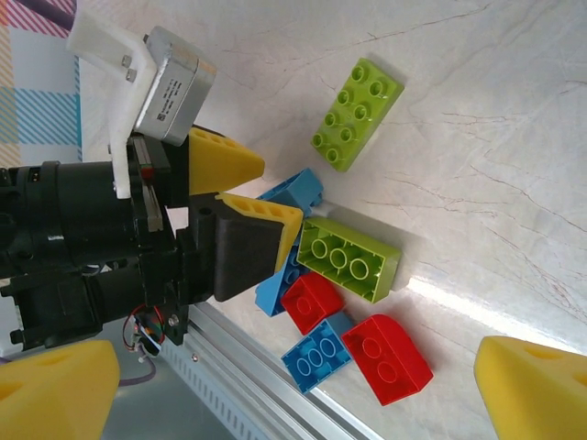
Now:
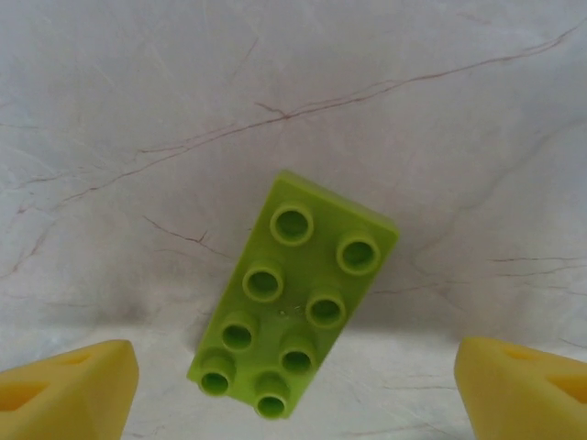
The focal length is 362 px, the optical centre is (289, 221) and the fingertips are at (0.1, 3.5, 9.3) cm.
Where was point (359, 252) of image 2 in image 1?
[376, 88]
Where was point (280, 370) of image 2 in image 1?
[339, 138]
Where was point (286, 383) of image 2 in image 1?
[340, 145]
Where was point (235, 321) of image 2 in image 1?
[329, 110]
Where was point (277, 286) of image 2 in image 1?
[347, 98]
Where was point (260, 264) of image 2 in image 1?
[343, 87]
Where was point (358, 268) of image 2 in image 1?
[374, 94]
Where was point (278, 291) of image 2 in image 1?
[346, 101]
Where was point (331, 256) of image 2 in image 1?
[367, 89]
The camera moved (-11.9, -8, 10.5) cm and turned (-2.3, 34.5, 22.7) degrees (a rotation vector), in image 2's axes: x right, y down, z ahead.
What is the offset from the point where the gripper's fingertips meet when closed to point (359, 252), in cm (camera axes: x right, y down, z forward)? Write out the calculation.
Match in image 1: (376, 88)
Lens distortion: small
With the camera's turn undone = (376, 88) rotated by (2.3, -34.5, -22.7) degrees = (85, 80)
Disparity in x = 85 − 359 = -274 px
Pixels from centre = 85 − 289 = -204 px
Depth = (focal length × move right − pixels from centre × move ahead) / disparity = (362 × (-11.9) − (-204) × 10.5) / (-274) = (-4307.8 − (-2142)) / (-274) = -2165.8 / (-274) = 7.9 cm
Right of the camera = (x − centre x) × depth / focal length = (359 − 289) × 7.9 / 362 = 1.5 cm
Down from the camera = (y − centre y) × depth / focal length = (252 − 221) × 7.9 / 362 = 0.7 cm
From the fingertips = (right, down, depth) − fingertips = (1.5, 0.7, 7.9) − (0.1, 3.5, 9.3) = (1.4, -2.8, -1.4) cm
Is that point where the fingertips would close? no
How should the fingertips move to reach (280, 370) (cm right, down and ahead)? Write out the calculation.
Match in image 1: (339, 138)
Lens distortion: small
With the camera's turn undone = (339, 138) rotated by (2.3, -34.5, -22.7) degrees = (65, 143)
Disparity in y = 143 − 370 = -227 px
Pixels from centre = 143 − 221 = -78 px
Depth = (focal length × move down − pixels from centre × move ahead) / disparity = (362 × (-8) − (-78) × 10.5) / (-227) = (-2896 − (-819)) / (-227) = -2077 / (-227) = 9.1 cm
Right of the camera = (x − centre x) × depth / focal length = (280 − 289) × 9.1 / 362 = -0.2 cm
Down from the camera = (y − centre y) × depth / focal length = (370 − 221) × 9.1 / 362 = 3.7 cm
From the fingertips = (right, down, depth) − fingertips = (-0.2, 3.7, 9.1) − (0.1, 3.5, 9.3) = (-0.3, 0.2, -0.2) cm
Is that point where the fingertips would close? yes
